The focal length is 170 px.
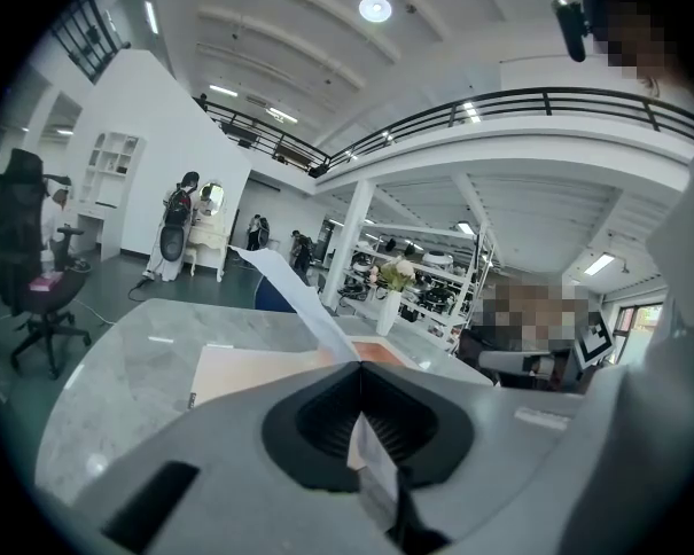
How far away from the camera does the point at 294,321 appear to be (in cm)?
63.3

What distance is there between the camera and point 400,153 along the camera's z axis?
2094mm

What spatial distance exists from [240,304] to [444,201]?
3.950 m

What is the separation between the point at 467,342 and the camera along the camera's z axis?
4.134 ft

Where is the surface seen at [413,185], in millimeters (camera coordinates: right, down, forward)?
(1229, -1744, 2875)

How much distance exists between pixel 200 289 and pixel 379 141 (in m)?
4.398

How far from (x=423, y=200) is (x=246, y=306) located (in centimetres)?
380.8

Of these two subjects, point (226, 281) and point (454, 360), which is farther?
point (226, 281)

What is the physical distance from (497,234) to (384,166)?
3019 mm

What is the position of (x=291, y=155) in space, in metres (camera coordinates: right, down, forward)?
(-1.600, -3.461, 4.225)

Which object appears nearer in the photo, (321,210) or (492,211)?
(492,211)

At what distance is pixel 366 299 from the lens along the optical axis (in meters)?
2.927

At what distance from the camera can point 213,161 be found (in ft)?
7.058

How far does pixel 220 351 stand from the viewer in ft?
1.122

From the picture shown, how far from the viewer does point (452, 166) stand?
1.571m

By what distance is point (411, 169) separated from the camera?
199.6 cm

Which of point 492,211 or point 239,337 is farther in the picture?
point 492,211

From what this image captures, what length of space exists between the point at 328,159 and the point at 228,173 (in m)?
3.480

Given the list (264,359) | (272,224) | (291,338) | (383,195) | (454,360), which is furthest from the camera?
(272,224)

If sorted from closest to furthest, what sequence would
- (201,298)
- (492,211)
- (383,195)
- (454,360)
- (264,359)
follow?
(264,359)
(454,360)
(201,298)
(492,211)
(383,195)

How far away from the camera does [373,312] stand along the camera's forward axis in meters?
2.455

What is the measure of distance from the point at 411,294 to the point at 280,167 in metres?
4.427

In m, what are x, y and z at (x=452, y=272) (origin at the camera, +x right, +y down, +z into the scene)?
(1.106, -0.056, 1.628)
